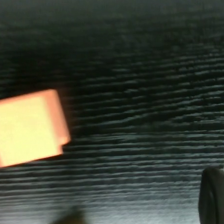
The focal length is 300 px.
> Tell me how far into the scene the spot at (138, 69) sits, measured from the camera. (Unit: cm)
about 21 centimetres
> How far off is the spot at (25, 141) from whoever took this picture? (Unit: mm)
about 174 millimetres
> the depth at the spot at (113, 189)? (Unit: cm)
about 23 centimetres
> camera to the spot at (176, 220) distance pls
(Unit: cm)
about 23 centimetres
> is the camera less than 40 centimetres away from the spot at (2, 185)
yes
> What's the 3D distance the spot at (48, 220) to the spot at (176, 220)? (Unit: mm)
about 99 millimetres
